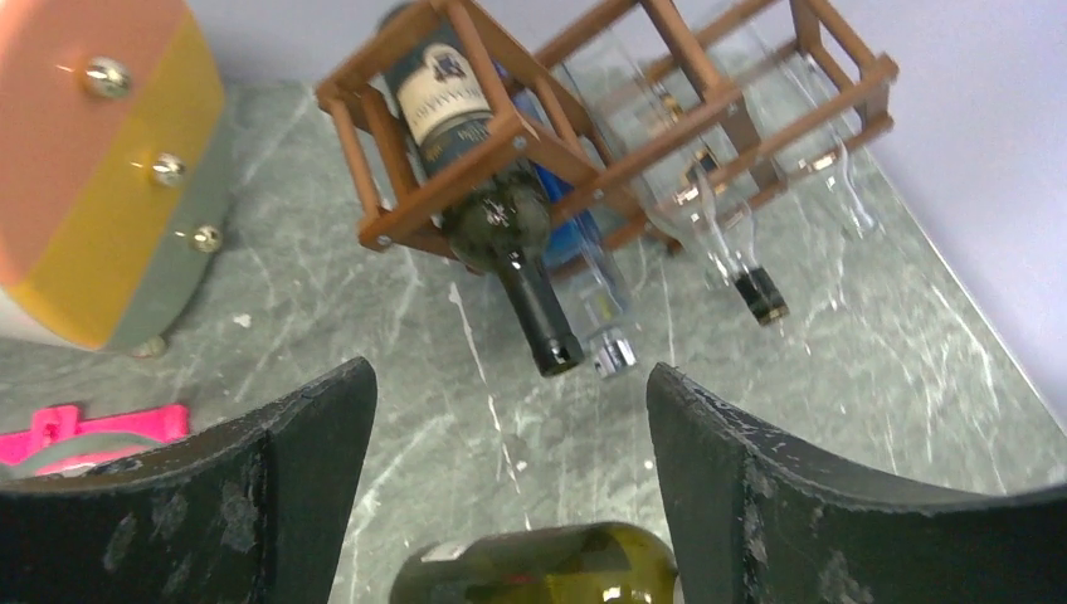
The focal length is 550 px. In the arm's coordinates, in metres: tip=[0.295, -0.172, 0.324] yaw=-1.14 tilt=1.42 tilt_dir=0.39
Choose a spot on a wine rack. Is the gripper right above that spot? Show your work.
Wine rack: pixel (402, 225)
Spot straight below the gripper: (426, 526)
Error right in the picture: about -0.042 m
Error up in the picture: about 0.147 m
Picture right, in the arm's axes = (cos(yaw), sin(yaw)) = (cos(-1.14), sin(-1.14)) = (0.418, -0.909)
Picture up, in the arm's axes = (-sin(yaw), cos(yaw)) = (0.909, 0.418)
Move = error right * picture right + error up * picture up = -0.042 * (0.418, -0.909) + 0.147 * (0.909, 0.418) = (0.116, 0.100) m
New position = tip + move = (0.295, -0.172) + (0.116, 0.100) = (0.411, -0.072) m
Distance to move = sqrt(0.116^2 + 0.100^2) = 0.153 m
Lined up (within 0.02 m)? 0.153 >= 0.02, so no
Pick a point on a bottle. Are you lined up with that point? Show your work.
Bottle: pixel (495, 225)
Spot straight below the gripper: (426, 526)
Error right in the picture: about 0.014 m
Error up in the picture: about 0.154 m
Picture right, in the arm's axes = (cos(yaw), sin(yaw)) = (cos(-1.14), sin(-1.14)) = (0.418, -0.909)
Picture up, in the arm's axes = (-sin(yaw), cos(yaw)) = (0.909, 0.418)
Move = error right * picture right + error up * picture up = 0.014 * (0.418, -0.909) + 0.154 * (0.909, 0.418) = (0.146, 0.052) m
New position = tip + move = (0.295, -0.172) + (0.146, 0.052) = (0.441, -0.120) m
Distance to move = sqrt(0.146^2 + 0.052^2) = 0.155 m
Lined up (within 0.02 m)? 0.155 >= 0.02, so no
